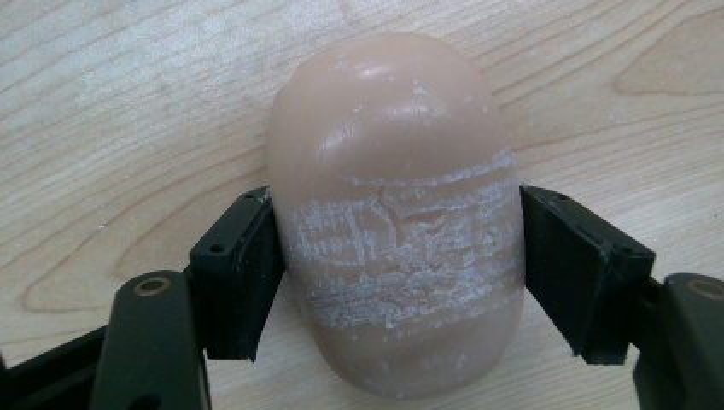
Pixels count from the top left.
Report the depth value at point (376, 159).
around 0.070 meters
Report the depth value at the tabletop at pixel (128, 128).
around 0.096 meters
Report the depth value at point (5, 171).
around 0.096 meters
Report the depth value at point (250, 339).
around 0.070 meters
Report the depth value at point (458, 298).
around 0.075 meters
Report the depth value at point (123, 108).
around 0.095 meters
